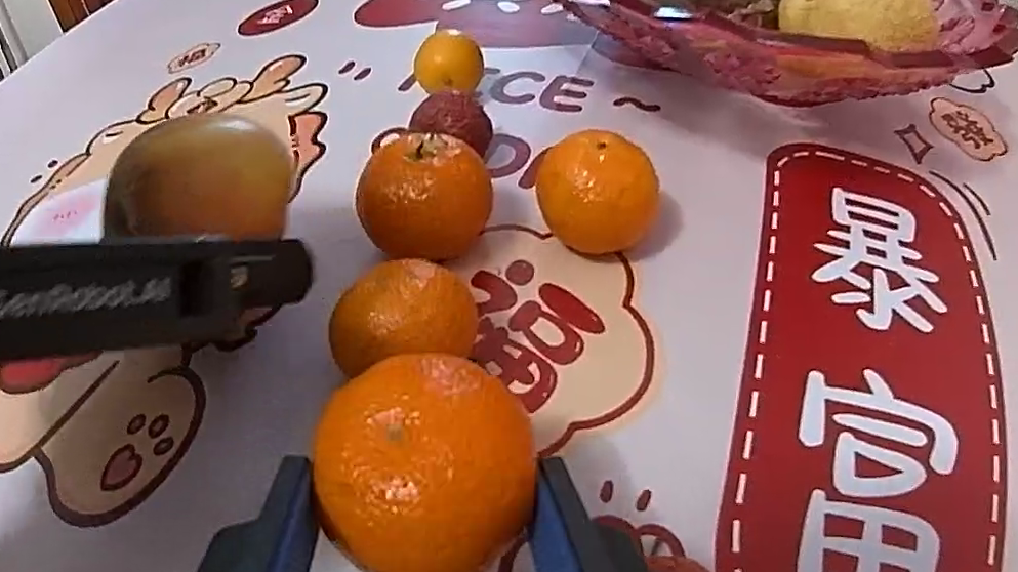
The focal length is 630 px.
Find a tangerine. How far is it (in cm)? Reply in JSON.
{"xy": [425, 466], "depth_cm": 10.0}
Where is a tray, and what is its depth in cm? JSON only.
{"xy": [830, 56], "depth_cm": 15.1}
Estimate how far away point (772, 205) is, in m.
0.203
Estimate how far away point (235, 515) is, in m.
0.161
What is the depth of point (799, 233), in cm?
19.3
